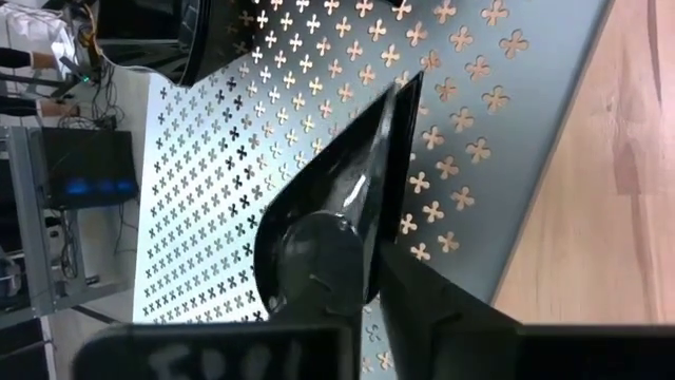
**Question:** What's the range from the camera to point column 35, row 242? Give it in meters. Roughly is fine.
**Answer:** 2.1 metres

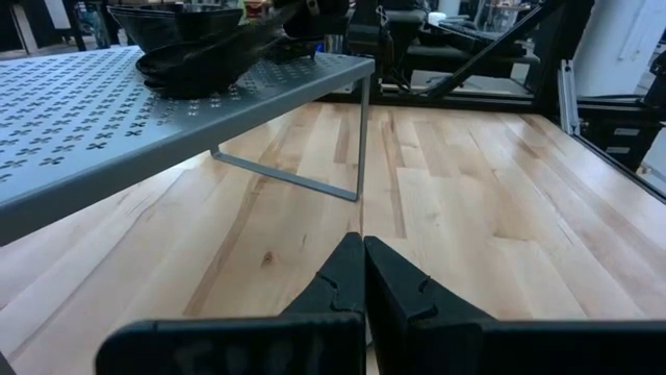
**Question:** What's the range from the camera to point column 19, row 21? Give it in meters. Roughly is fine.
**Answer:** 3.3 metres

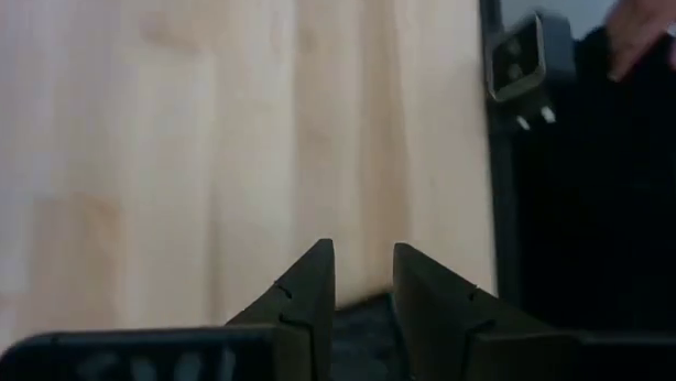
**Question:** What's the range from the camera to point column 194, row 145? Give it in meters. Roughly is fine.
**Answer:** 0.2 metres

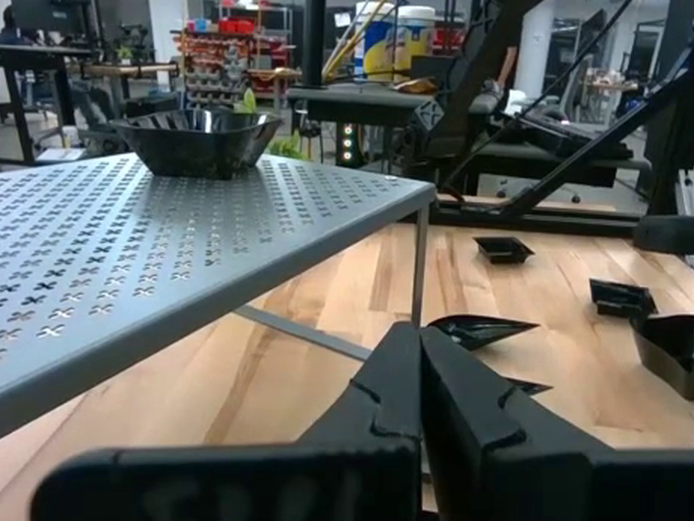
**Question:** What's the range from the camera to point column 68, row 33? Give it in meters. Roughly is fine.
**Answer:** 3.1 metres

